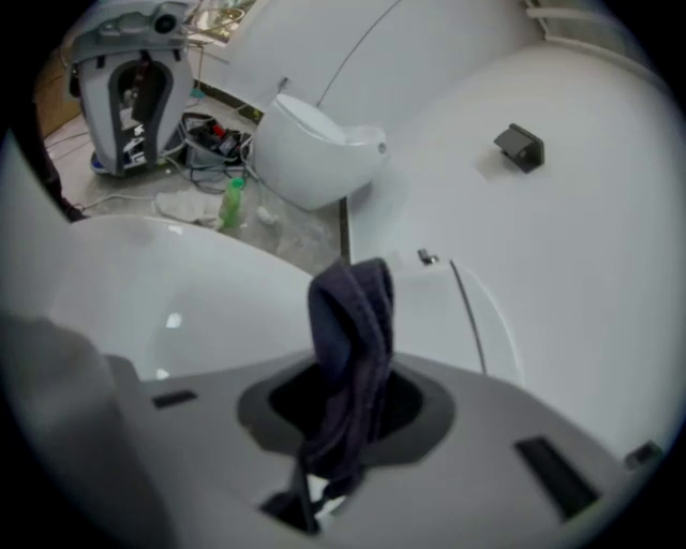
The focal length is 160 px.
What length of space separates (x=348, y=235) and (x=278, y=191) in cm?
49.5

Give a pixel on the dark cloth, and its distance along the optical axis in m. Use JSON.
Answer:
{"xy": [349, 315], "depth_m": 0.069}

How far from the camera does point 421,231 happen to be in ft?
2.09

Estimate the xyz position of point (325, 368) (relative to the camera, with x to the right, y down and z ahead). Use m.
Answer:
(-0.010, 0.052, 0.079)

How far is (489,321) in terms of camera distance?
17.0 cm

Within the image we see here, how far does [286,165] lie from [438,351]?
88.8 cm

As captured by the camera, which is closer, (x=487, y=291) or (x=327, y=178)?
(x=487, y=291)

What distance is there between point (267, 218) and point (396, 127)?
125.2cm

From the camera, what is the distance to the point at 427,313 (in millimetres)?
223

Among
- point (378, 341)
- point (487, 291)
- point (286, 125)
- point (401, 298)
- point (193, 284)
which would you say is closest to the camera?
point (378, 341)

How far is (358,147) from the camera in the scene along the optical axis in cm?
59.9

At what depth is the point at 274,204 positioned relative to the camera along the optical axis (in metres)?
0.80

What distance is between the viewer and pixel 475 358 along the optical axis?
6.46 inches

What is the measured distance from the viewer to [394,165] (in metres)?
0.92

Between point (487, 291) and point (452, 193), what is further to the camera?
point (452, 193)

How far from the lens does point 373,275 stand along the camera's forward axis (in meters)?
0.07

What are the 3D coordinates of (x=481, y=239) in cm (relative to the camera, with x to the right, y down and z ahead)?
(46.2, -10.8, 44.6)

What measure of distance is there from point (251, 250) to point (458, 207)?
27.92 inches
